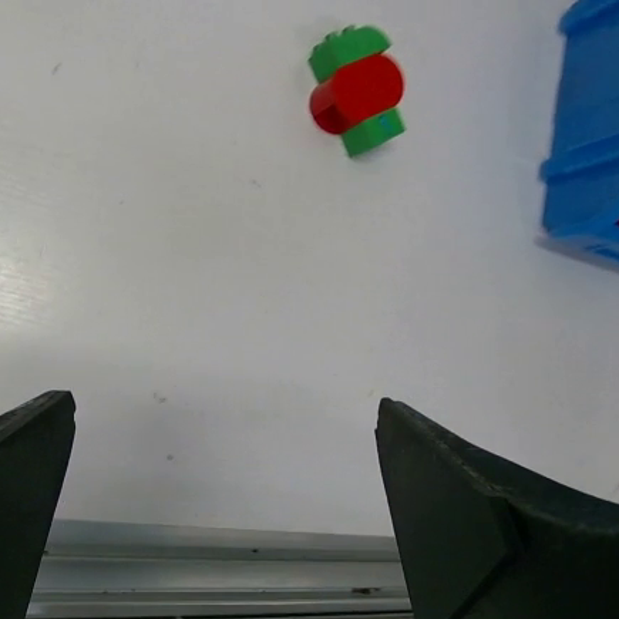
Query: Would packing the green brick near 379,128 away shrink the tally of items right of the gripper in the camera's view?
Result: yes
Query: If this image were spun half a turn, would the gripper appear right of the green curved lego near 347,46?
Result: yes
